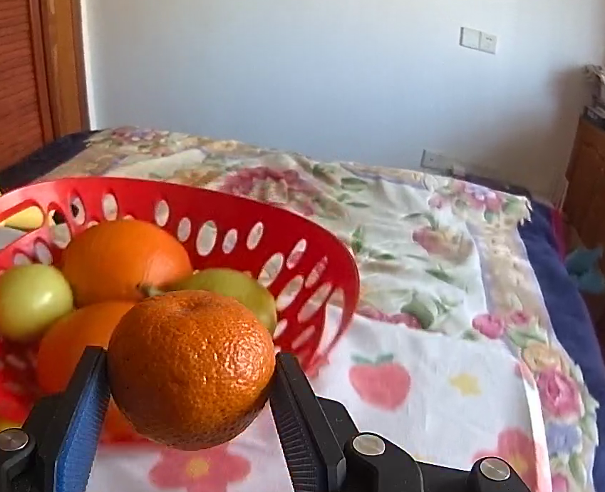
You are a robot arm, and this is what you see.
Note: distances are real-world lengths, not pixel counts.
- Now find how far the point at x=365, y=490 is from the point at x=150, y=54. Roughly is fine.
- 7 ft
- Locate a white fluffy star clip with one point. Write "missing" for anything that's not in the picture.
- missing
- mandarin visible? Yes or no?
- Yes
